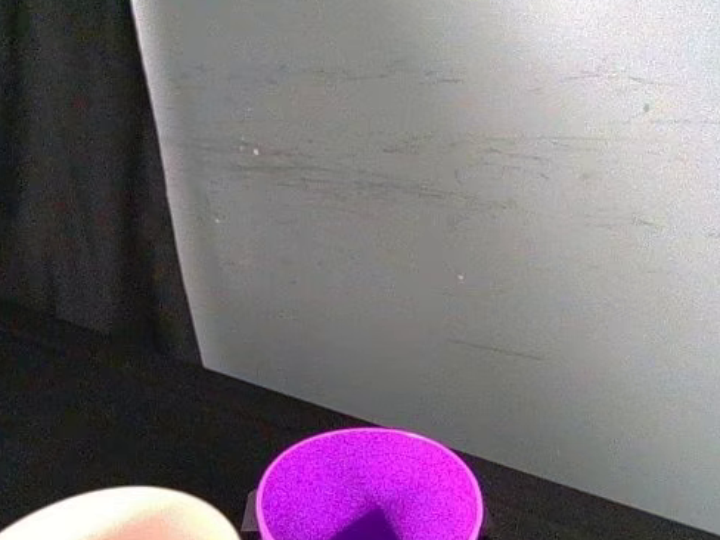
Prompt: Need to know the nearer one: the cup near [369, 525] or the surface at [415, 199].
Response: the cup near [369, 525]

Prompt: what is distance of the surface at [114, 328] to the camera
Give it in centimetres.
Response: 90.3 centimetres

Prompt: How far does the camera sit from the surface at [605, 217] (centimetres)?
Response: 63.7 centimetres

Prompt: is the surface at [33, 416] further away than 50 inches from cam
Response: no

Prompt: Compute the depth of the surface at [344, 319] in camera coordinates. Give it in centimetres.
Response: 84.3 centimetres

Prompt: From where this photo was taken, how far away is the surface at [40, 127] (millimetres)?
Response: 801 millimetres

